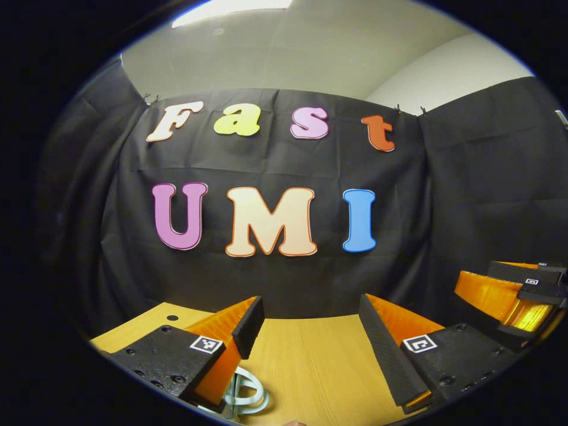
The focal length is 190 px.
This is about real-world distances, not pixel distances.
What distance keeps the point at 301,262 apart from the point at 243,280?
0.790 feet

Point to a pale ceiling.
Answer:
(320, 47)

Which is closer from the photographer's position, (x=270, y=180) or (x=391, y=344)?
(x=391, y=344)

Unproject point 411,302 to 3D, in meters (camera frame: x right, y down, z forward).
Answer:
(0.655, 0.550, 0.730)

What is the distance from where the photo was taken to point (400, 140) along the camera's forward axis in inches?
30.14

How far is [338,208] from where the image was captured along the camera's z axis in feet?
2.345

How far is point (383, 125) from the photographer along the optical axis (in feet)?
2.491

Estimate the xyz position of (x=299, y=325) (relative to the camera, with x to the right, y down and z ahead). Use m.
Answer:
(0.042, 0.490, 0.612)

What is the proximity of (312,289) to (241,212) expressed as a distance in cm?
43.9

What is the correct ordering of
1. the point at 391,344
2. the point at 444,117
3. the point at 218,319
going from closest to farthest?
the point at 391,344
the point at 218,319
the point at 444,117

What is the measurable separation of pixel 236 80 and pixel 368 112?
2216 mm

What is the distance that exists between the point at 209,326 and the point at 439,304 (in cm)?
113.3

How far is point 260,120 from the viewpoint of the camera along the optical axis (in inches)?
28.47

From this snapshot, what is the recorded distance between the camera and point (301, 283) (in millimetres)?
691

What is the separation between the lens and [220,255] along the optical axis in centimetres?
68.6

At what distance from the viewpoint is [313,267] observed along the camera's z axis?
2.278 feet

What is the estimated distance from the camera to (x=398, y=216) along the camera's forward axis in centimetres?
73.0

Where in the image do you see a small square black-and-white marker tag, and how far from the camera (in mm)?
[206, 344], 56 mm

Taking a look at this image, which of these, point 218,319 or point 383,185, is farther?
point 383,185
